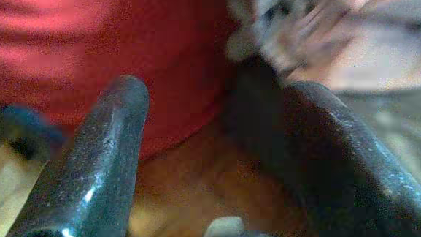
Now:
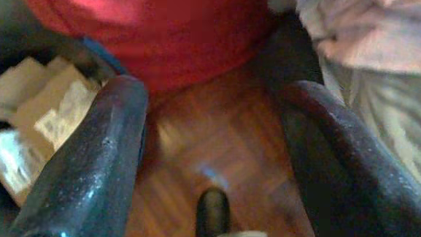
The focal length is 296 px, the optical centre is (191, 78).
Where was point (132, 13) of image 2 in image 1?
[67, 68]
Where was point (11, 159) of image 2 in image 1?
out of view
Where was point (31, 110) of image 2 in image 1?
out of view
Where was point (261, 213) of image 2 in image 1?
out of view
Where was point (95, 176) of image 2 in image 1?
on the gripper
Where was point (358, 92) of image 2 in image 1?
hidden
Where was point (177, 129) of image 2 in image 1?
[146, 209]
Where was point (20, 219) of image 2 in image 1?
on the gripper
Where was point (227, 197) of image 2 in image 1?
out of view
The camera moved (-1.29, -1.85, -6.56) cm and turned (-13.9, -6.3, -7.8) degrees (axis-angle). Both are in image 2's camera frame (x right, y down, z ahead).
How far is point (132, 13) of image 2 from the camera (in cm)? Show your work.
Match in image 1: (67, 68)
Lens distortion: small
Corrected for the turn = (67, 68) rotated by (13.9, 6.3, 7.8) degrees = (107, -19)
Shift in y = -19 - 13 = -32 px
Pixels from centre = -19 - 78 = -97 px
Depth = (focal length * move down - pixels from centre * move ahead) / shift = (296 * (-1.85) - (-97) * (-6.56)) / (-32) = (-547.6 - 636.32) / (-32) = -1183.92 / (-32) = 37.0 cm
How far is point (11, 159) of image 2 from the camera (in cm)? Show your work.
Match in image 1: out of view, so can't triangulate
Estimated depth ≈ 49.5 cm
